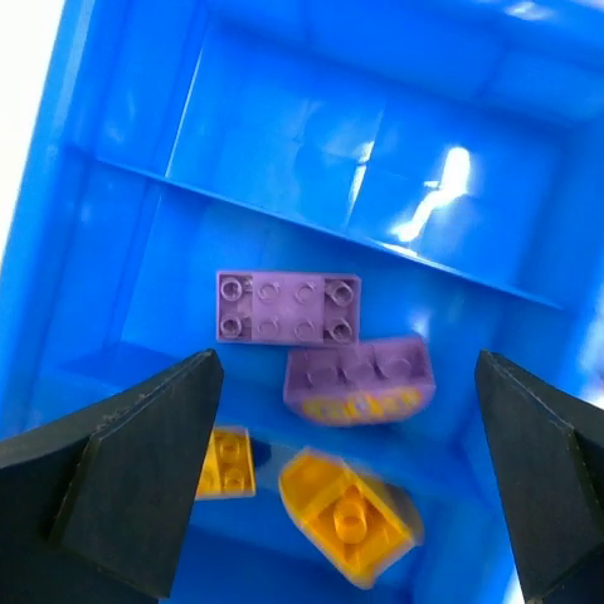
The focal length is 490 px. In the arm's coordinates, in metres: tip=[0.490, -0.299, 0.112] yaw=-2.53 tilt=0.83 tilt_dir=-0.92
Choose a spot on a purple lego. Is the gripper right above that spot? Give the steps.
Purple lego: at (368, 383)
Going straight down, the gripper lands at: (360, 334)
Error right in the image ≈ 0.003 m
Error up in the image ≈ -0.020 m
Image right, in the arm's axes = (cos(yaw), sin(yaw)) = (cos(-2.53), sin(-2.53)) = (-0.819, -0.574)
Image up, in the arm's axes = (-sin(yaw), cos(yaw)) = (0.574, -0.819)
Move = error right × image right + error up × image up = 0.003 × (-0.819, -0.574) + (-0.020) × (0.574, -0.819) = (-0.014, 0.015) m
Target = tip + move = (0.490, -0.299) + (-0.014, 0.015) = (0.476, -0.284) m
Length of the move = √((-0.014)² + 0.015²) = 0.021 m
Lined up (within 0.02 m)? 0.021 ≥ 0.02, so no
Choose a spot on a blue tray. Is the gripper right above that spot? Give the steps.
Blue tray: at (459, 154)
Going straight down, the gripper lands at: (360, 334)
Error right in the image ≈ 0.046 m
Error up in the image ≈ 0.084 m
Image right, in the arm's axes = (cos(yaw), sin(yaw)) = (cos(-2.53), sin(-2.53)) = (-0.819, -0.574)
Image up, in the arm's axes = (-sin(yaw), cos(yaw)) = (0.574, -0.819)
Move = error right × image right + error up × image up = 0.046 × (-0.819, -0.574) + 0.084 × (0.574, -0.819) = (0.011, -0.095) m
Target = tip + move = (0.490, -0.299) + (0.011, -0.095) = (0.501, -0.394) m
Length of the move = √(0.011² + (-0.095)²) = 0.096 m
Lined up (within 0.02 m)? 0.096 ≥ 0.02, so no
